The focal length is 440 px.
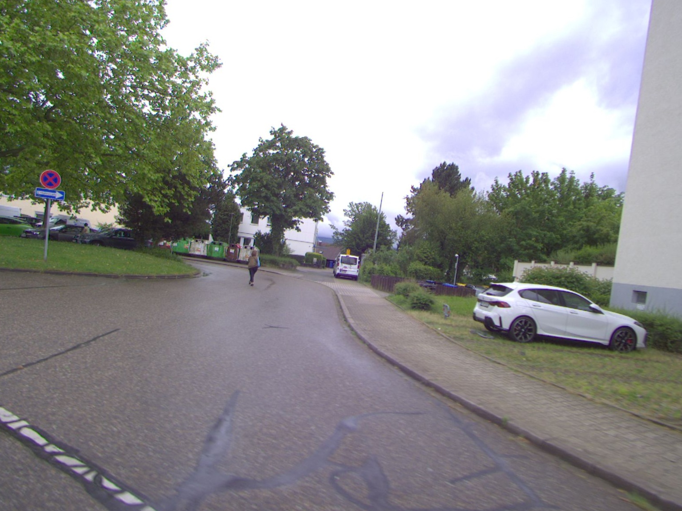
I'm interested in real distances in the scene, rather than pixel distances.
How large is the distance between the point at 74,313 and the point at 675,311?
15697mm

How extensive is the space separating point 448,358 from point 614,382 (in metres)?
2.73

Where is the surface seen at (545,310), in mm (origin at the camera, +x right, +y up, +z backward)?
(5096, -1323, -10838)

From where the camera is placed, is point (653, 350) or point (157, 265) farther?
point (157, 265)

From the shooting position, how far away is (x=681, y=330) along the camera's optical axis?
1135 cm

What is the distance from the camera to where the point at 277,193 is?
38525mm

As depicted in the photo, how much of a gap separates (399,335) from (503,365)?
2945 millimetres

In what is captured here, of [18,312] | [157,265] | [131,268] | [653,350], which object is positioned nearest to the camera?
[18,312]

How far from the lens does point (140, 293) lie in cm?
1251

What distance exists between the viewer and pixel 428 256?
38226 millimetres

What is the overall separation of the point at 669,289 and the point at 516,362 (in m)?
8.41

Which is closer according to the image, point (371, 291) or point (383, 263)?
point (371, 291)

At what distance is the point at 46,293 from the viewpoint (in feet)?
33.2

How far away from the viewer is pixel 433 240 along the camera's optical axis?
40173mm

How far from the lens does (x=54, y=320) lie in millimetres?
7394

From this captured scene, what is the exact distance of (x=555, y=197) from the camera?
44929mm

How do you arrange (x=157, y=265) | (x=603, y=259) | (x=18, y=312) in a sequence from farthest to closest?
(x=603, y=259) > (x=157, y=265) > (x=18, y=312)

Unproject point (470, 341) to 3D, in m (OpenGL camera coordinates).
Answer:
(3.09, -1.99, -10.42)

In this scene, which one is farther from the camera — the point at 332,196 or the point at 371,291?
the point at 332,196

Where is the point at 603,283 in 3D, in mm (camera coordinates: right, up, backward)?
(12118, -1240, -20038)

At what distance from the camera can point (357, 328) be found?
419 inches

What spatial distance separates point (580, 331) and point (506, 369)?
4.59m

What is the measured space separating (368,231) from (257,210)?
3424 cm
